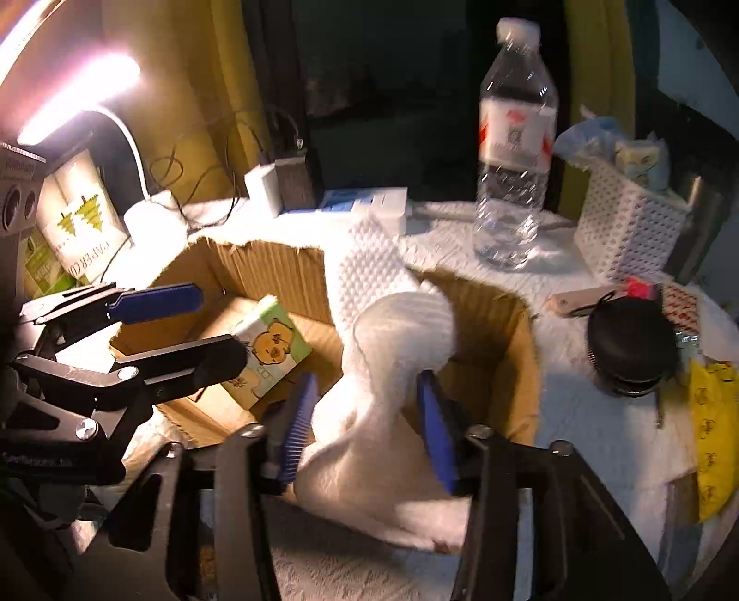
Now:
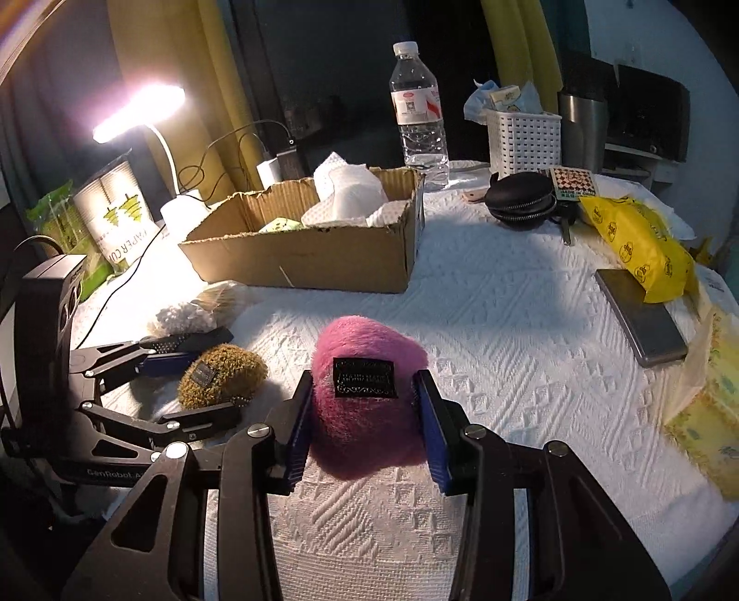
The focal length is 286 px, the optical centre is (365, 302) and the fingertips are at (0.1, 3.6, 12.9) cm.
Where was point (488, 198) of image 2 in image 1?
[596, 339]
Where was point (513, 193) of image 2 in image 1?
[629, 354]
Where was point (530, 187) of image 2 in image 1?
[652, 355]
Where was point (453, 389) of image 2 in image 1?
out of view
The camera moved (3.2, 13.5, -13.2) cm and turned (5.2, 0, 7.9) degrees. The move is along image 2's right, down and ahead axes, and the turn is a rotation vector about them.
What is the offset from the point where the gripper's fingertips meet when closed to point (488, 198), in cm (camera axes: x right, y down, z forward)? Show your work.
Match in image 1: (596, 339)
Lens distortion: too large to triangulate
Estimated depth ≈ 28.2 cm
Right of the camera ≈ 13.8 cm
Down from the camera ≈ -11.6 cm
From the fingertips = (right, down, depth) - fingertips = (13.8, -11.6, 28.2) - (0.1, 3.6, 12.9) = (13.7, -15.2, 15.3) cm
Would closing now pinch that exact spot? no
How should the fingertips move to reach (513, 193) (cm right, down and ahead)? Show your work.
Match in image 1: (629, 354)
Lens distortion: too large to triangulate
Estimated depth ≈ 25.5 cm
Right of the camera ≈ 15.6 cm
Down from the camera ≈ -11.4 cm
From the fingertips = (right, down, depth) - fingertips = (15.6, -11.4, 25.5) - (0.1, 3.6, 12.9) = (15.5, -15.0, 12.6) cm
Would closing now pinch that exact spot? no
